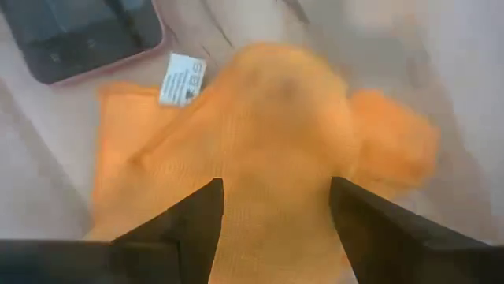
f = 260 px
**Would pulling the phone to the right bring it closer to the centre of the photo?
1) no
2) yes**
2

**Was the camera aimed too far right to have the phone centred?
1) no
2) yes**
2

